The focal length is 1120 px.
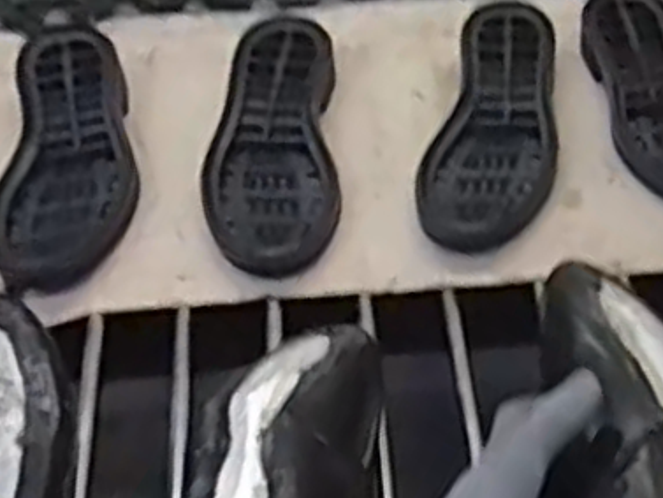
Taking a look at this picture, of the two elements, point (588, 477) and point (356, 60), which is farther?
point (356, 60)

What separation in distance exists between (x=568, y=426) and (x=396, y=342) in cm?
24.8

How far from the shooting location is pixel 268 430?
1.884 feet

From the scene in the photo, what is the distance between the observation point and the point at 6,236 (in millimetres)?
823

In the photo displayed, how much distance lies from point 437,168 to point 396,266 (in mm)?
96

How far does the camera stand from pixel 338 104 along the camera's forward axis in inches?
35.55

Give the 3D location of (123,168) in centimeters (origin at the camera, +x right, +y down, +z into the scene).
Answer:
(-14.3, -5.5, 85.9)

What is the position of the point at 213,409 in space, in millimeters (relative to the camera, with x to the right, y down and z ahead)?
(-61, 87, 617)

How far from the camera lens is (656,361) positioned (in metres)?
0.563

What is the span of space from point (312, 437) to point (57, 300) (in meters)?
0.291

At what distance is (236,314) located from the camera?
0.756 m

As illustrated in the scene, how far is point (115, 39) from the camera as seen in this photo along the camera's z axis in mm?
1001

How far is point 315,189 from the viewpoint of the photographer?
2.696ft

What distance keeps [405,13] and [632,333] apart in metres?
0.482

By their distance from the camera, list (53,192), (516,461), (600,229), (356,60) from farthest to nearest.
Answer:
(356,60)
(53,192)
(600,229)
(516,461)

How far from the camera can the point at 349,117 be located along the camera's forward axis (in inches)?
35.19

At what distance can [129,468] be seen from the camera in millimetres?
892

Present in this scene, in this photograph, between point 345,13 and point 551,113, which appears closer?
point 551,113

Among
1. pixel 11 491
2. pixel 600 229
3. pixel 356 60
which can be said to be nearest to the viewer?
pixel 11 491

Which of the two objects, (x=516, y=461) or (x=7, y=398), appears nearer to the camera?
(x=516, y=461)

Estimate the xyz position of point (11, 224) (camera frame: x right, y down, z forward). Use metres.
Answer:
(-0.213, -0.014, 0.832)

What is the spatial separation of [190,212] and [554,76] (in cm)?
29.6

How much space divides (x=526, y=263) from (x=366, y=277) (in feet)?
0.353
